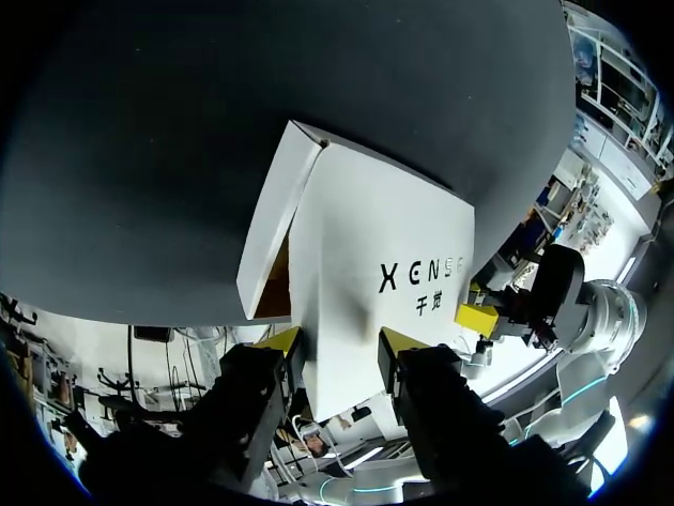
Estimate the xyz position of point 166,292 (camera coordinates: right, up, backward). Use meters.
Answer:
(-0.149, -0.035, -0.155)

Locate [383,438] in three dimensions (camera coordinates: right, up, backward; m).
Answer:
(1.087, -4.466, -4.002)

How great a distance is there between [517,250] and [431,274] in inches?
156.36

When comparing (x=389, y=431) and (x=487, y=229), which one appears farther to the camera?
(x=389, y=431)

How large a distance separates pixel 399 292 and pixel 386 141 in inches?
4.23

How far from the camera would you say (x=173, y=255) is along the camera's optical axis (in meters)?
0.136

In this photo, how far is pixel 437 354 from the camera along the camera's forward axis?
71 millimetres

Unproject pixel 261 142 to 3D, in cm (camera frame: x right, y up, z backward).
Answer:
(-4.4, 6.4, -11.5)

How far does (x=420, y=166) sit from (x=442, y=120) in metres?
0.048

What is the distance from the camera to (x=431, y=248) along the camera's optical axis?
0.150 meters

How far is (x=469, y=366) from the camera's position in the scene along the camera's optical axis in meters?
1.100

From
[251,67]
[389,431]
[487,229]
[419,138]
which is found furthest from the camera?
[389,431]

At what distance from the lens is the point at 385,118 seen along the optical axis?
13.5 cm

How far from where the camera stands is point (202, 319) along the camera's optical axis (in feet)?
0.658

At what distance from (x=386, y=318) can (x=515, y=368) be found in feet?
17.411

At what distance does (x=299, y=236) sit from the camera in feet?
0.341

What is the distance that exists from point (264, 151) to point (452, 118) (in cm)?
15.8

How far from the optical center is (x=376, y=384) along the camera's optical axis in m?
0.133

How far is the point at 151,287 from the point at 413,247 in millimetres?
208

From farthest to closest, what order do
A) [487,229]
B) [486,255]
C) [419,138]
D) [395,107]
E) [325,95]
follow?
1. [486,255]
2. [487,229]
3. [419,138]
4. [395,107]
5. [325,95]

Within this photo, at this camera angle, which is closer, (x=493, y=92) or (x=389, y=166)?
(x=389, y=166)

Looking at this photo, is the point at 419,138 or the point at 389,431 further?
the point at 389,431

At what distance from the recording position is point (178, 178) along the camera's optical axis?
0.103m
